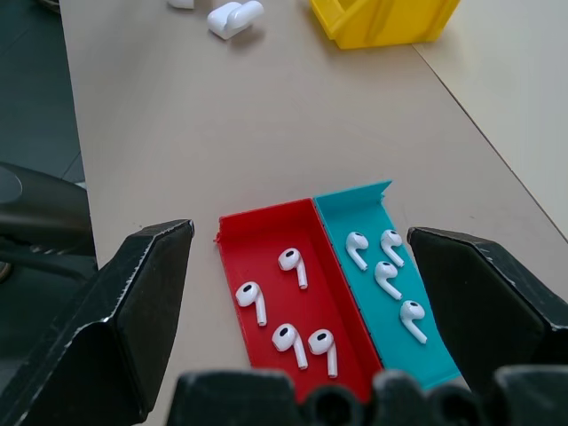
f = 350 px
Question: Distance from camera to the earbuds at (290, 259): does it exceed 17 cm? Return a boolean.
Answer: True

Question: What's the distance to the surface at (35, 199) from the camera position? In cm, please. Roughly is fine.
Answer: 40 cm

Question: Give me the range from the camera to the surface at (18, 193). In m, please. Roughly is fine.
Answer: 0.38 m

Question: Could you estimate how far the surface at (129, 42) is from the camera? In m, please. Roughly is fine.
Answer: 0.37 m

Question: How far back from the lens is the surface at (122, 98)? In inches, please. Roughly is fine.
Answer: 13 in

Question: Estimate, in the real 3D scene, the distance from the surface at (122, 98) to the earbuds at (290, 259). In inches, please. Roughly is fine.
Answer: 9 in

